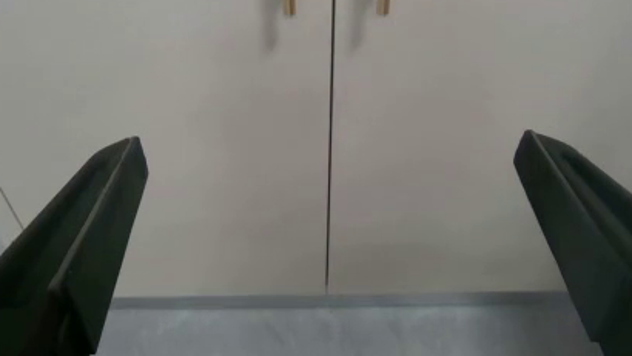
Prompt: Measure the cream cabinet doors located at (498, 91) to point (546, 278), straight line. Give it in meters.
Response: 0.352 meters.

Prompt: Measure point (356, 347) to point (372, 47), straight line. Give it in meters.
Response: 0.523 meters.

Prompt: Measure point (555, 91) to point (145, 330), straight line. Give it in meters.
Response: 0.704 meters.

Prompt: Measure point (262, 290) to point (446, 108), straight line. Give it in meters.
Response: 0.388 meters.

